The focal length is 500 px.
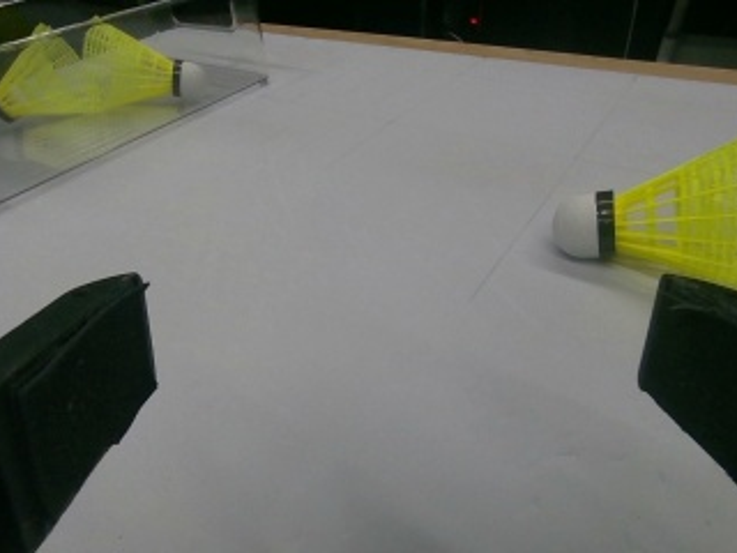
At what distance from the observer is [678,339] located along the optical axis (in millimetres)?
83

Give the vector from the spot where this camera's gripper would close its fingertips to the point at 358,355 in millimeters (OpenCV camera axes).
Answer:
(-9, 22, 65)

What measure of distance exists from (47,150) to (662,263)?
12.81 inches

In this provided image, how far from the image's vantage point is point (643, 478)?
0.138 metres

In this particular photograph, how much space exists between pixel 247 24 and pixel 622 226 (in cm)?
31.2

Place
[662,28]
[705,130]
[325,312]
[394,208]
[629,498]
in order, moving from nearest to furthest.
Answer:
[629,498] → [325,312] → [394,208] → [705,130] → [662,28]

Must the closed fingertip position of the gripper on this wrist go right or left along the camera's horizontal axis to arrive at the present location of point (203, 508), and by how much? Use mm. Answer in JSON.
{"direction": "left", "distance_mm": 51}

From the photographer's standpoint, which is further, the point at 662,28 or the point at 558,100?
the point at 662,28

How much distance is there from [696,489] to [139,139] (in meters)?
0.352

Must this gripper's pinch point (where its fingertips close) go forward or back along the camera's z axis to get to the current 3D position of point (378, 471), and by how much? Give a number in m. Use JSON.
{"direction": "forward", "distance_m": 0.031}

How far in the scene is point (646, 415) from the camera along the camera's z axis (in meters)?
0.153

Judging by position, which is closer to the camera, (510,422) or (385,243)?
(510,422)

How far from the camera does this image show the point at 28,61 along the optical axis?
0.860ft

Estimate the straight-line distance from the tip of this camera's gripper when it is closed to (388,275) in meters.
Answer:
0.099

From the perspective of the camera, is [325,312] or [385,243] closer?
[325,312]

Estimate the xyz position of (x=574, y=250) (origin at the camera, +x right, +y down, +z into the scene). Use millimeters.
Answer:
(83, -11, 204)

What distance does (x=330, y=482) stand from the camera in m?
0.142

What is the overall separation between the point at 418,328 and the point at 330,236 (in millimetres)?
72

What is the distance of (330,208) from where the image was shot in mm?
255

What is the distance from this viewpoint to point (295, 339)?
0.185 metres

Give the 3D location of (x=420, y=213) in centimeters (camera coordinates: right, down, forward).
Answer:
(2.5, -3.1, 24.6)

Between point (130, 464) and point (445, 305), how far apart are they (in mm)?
121

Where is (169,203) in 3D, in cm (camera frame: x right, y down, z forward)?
(-10.8, -3.9, 26.9)

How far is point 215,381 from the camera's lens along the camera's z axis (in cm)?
17.2

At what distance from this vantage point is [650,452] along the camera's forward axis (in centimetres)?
14.4

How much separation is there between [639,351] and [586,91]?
249 millimetres

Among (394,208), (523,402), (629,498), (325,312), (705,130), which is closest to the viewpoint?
(629,498)
